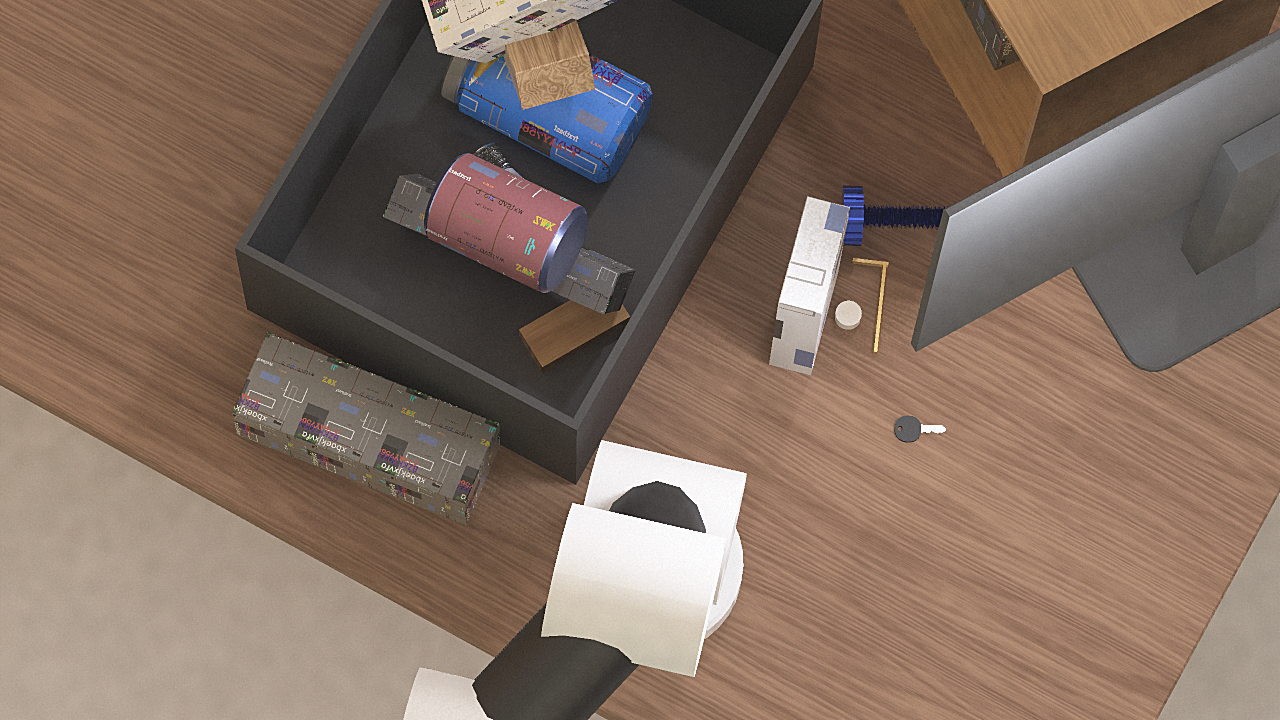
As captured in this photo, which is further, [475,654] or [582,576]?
[475,654]

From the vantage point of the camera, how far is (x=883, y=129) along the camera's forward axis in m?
4.207

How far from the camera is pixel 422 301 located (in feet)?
13.644

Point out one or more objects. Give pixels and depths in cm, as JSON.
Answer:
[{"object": "block", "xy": [568, 332], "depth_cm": 413.5}, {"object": "can", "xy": [505, 222], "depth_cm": 401.9}]

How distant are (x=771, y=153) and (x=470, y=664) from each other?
75.3 cm

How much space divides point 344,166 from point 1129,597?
717 mm

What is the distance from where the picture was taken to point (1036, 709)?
4.081 m

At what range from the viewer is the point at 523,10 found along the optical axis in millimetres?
3992

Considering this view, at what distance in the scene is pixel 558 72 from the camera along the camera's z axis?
13.294 ft

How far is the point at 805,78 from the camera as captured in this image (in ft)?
13.816

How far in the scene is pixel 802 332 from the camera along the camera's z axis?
404.1cm

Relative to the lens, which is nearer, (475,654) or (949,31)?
(949,31)

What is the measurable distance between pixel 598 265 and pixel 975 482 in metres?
0.349

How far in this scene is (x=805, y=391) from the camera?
13.606 ft

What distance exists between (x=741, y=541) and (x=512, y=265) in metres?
0.294

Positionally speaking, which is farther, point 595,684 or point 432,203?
point 432,203

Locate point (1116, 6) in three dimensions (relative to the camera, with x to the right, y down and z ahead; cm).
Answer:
(36.3, -27.0, 396.5)

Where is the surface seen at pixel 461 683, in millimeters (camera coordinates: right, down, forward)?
(-129, 234, 3757)
